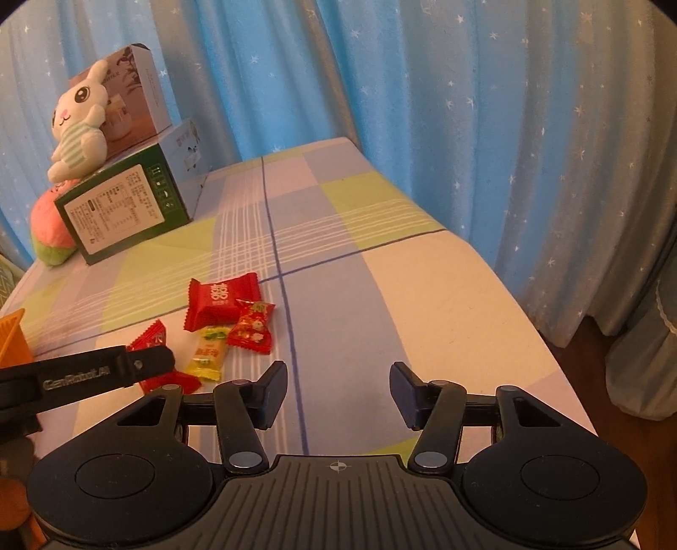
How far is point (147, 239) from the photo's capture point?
0.41 m

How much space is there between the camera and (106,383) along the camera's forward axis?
119 millimetres

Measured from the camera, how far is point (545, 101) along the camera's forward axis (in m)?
0.51

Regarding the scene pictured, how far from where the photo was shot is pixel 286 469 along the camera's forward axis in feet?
0.18

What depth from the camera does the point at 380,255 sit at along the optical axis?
289 millimetres

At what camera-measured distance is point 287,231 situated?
0.34 m

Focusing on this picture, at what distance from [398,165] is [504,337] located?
0.61m

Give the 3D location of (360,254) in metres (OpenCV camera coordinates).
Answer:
(0.021, -0.036, 0.294)

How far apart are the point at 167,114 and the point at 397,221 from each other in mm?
529

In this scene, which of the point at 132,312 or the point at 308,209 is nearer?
the point at 132,312

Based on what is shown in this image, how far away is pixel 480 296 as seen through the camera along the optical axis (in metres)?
0.23

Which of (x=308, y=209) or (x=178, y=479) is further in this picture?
(x=308, y=209)

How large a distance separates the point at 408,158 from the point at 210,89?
1.559ft

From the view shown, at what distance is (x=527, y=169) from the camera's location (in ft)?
2.17

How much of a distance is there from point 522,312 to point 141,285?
0.39 m

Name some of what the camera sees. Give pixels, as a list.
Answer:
- white rabbit plush (78, 123)

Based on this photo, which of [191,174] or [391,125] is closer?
[191,174]

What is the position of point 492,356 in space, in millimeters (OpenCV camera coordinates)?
(105, 42, 194)
